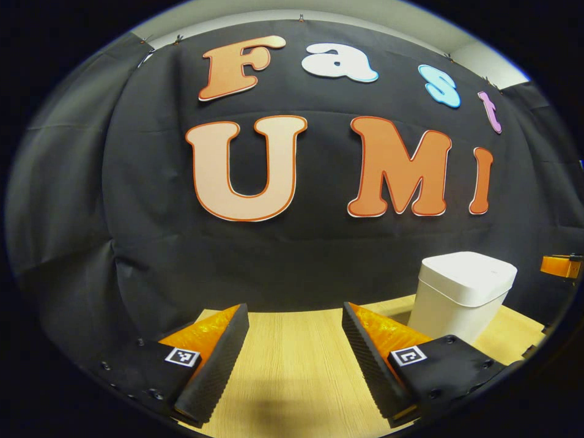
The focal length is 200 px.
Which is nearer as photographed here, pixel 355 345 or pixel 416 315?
pixel 355 345

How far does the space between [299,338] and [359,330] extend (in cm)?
54.6

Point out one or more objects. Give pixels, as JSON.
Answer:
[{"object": "bin", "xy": [462, 295]}]

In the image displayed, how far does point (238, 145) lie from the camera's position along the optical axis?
0.468 m

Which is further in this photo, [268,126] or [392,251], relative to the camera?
[392,251]

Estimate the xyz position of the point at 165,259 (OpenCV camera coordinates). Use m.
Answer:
(-0.392, 0.140, 0.503)

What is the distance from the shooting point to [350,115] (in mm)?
440

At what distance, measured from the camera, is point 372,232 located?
556mm

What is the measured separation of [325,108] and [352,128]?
95 mm

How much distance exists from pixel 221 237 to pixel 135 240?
26.9 cm

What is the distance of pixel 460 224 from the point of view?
1.715 feet

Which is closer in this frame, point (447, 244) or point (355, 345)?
point (355, 345)

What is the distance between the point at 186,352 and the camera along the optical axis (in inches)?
2.45

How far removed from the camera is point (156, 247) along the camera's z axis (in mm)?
482

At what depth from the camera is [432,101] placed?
40.3 cm

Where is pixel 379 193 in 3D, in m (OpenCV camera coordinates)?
(0.247, -0.083, 0.511)

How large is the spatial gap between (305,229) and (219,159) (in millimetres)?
320

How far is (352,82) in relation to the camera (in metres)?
0.405
